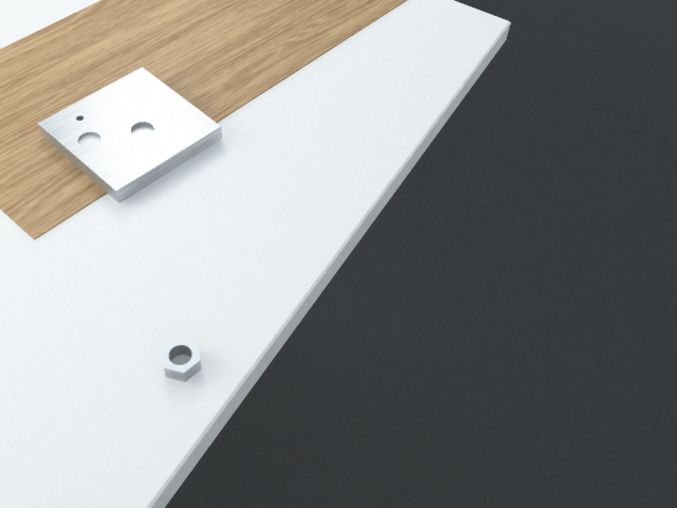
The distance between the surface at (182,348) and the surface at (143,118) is 9.4 inches.
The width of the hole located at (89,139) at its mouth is 0.8 inches.
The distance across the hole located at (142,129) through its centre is 0.8 inches.
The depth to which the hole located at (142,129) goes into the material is 0.2 inches.
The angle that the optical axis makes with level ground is 52°.
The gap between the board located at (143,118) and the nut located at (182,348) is 6.0 inches.
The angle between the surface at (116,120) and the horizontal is 0°.
